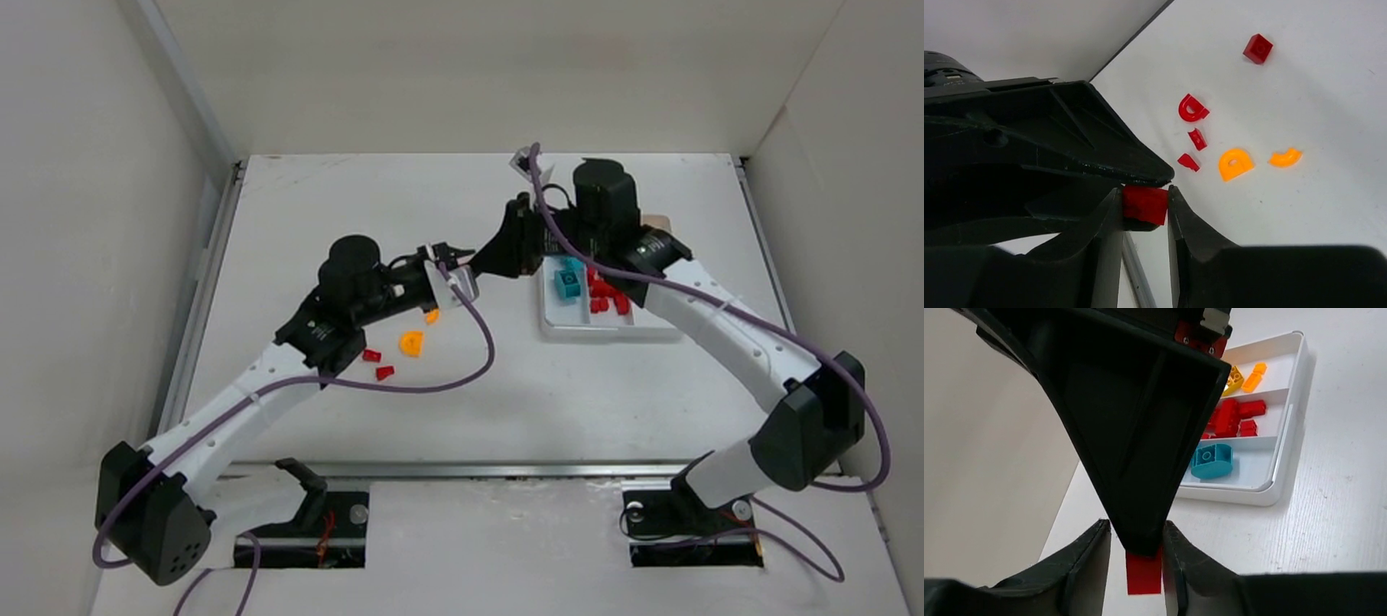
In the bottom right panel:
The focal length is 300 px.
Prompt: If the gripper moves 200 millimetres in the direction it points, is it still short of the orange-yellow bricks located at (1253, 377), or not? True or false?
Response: True

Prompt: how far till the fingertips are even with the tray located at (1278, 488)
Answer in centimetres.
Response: The approach-axis offset between the TCP and the tray located at (1278, 488) is 16.8 centimetres.

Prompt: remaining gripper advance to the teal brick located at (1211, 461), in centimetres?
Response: The remaining forward travel before the fingers are even with the teal brick located at (1211, 461) is 22.8 centimetres.

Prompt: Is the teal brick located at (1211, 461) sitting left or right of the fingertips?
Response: To line up with the teal brick located at (1211, 461), the gripper must shift right.

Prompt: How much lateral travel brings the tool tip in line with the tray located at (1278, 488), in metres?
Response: The lateral move that lines the hand up with the tray located at (1278, 488) is 0.181 metres to the right.

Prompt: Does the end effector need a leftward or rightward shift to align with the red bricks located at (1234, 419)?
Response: With respect to the fingers, the red bricks located at (1234, 419) is located on the right.

